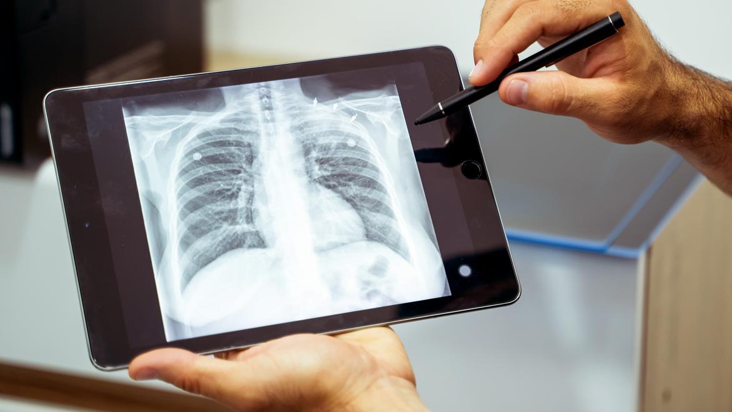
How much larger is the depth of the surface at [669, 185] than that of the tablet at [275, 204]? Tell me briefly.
Estimated 0.147 metres.

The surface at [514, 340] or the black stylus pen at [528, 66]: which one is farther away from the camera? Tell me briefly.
The more distant is the surface at [514, 340].

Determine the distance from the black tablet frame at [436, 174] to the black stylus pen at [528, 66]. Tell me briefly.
Around 0.081 metres, point to point.

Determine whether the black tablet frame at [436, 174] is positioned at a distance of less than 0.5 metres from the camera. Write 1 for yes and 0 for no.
0

